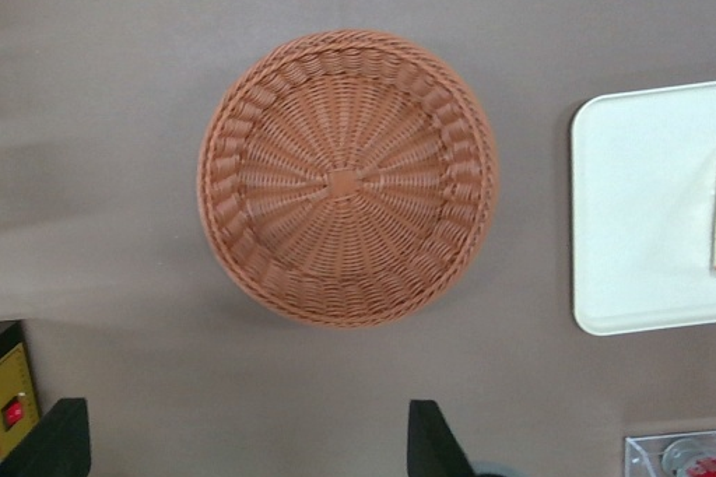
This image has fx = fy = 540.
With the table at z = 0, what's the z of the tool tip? 43.6 cm
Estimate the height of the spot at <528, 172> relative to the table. 0.0 cm
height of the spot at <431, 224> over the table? 1.8 cm
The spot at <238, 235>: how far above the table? 2.9 cm
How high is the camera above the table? 58.5 cm
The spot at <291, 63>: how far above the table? 5.1 cm
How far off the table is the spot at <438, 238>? 2.7 cm
